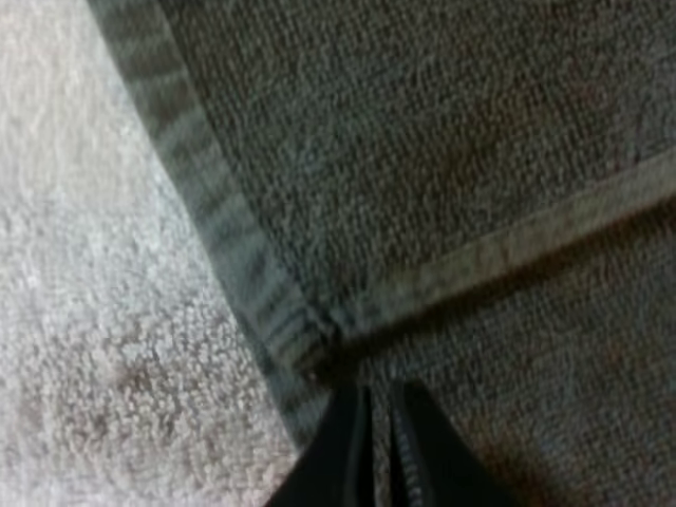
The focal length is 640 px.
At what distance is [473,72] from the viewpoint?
0.424 ft

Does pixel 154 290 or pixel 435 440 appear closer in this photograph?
pixel 435 440

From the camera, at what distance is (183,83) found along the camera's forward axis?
0.129m

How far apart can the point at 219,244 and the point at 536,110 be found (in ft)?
0.224

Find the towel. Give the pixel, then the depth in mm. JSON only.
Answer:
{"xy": [423, 158], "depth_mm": 127}

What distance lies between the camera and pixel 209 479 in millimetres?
126

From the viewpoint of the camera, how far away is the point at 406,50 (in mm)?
130

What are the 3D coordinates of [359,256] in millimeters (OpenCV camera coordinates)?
(3, -1, 126)

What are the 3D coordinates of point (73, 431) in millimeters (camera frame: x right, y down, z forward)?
(-53, 33, 126)

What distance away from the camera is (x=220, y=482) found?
0.126m

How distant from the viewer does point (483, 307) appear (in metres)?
0.127

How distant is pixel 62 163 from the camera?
0.131m

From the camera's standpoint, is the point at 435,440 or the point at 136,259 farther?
the point at 136,259

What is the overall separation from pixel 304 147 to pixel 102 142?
0.134ft

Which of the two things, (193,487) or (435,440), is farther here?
(193,487)

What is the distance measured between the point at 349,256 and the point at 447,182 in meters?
0.025

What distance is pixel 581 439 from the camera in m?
0.123

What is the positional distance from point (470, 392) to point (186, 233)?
6.5cm
